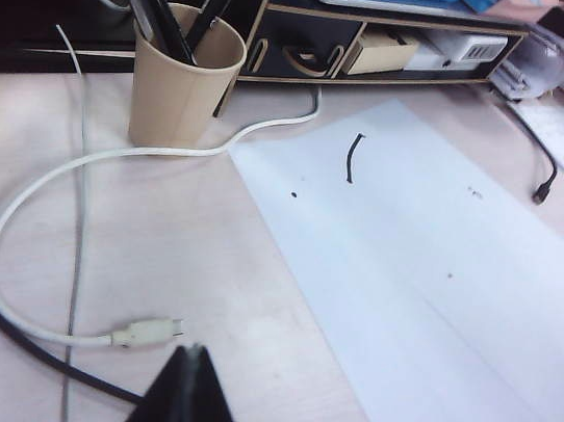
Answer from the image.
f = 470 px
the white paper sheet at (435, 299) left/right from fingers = right by 6.0 in
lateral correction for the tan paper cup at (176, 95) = left
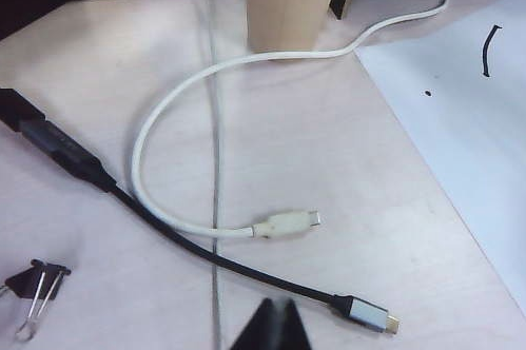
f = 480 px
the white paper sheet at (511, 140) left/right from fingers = right by 5.8 in
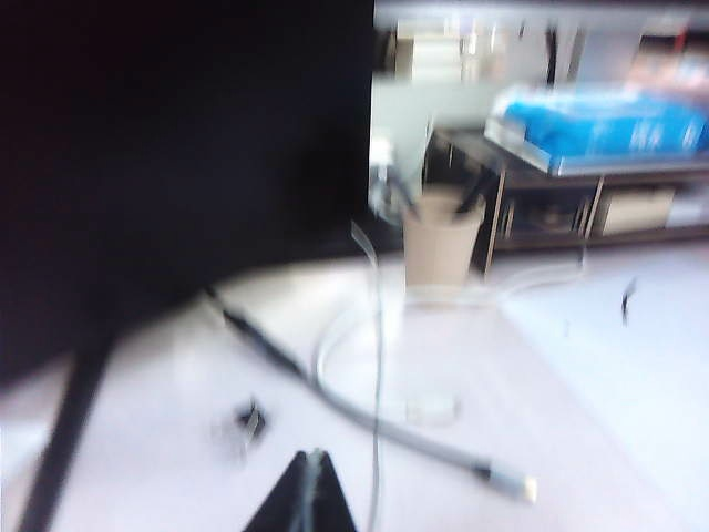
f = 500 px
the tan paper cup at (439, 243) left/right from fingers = right by 2.8 in
